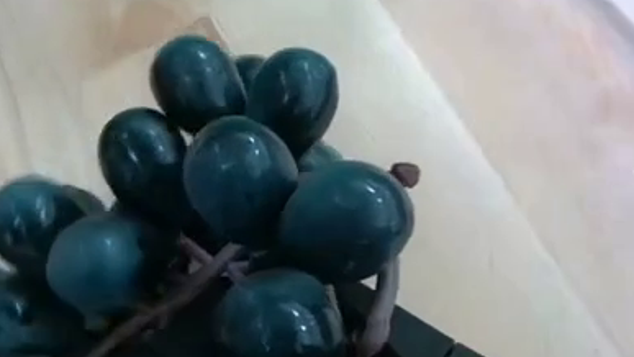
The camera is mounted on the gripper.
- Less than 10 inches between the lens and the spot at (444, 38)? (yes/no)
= Yes
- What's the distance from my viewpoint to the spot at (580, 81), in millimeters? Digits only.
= 152
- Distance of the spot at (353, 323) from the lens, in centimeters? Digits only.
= 8.6
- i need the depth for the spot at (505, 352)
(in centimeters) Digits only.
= 13.2
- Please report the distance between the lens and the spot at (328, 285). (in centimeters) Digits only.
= 8.5
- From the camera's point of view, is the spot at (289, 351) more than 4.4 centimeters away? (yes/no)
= Yes
